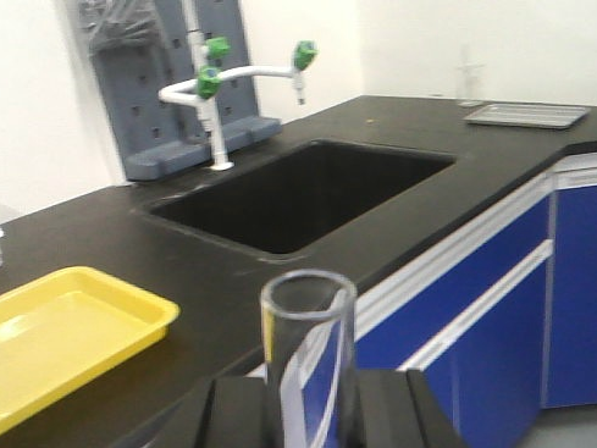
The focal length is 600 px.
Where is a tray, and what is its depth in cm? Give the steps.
Pixel: (501, 115)
Opposite edges: (473, 113), (580, 118)
Apparent size = sqrt((580 - 473)^2 + (118 - 113)^2) = 107 px
Physical size: about 24.3 cm
Distance from the camera = focal length * physical size / apparent size = 600 * 24.3 / 107 = 136.3 cm
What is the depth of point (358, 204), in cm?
143.7
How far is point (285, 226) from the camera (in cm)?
143.0
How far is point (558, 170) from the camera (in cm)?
123.5
